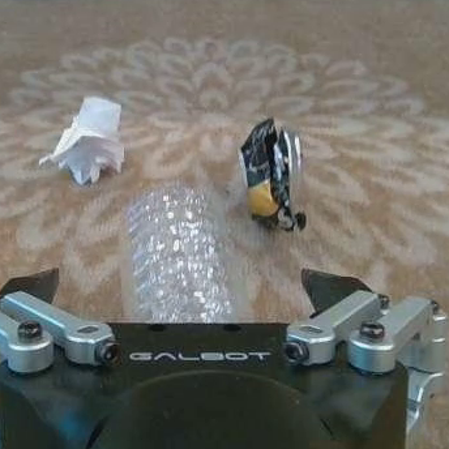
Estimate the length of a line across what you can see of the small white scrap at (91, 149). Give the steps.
Actual size ≈ 6.9 cm
Edge pixels: (72, 176), (121, 108)
Size in the image = √((121 − 72)² + (176 − 108)²) = 84 px
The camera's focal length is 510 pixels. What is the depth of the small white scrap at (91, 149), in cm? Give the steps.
Depth = focal length × actual size ÷ size in the image = 510 × 6.9 ÷ 84 = 41.9 cm
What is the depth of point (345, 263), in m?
0.33
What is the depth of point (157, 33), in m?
0.68
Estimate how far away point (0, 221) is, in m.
0.36
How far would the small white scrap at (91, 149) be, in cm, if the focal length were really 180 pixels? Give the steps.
Depth = focal length × actual size ÷ size in the image = 180 × 6.9 ÷ 84 = 14.8 cm
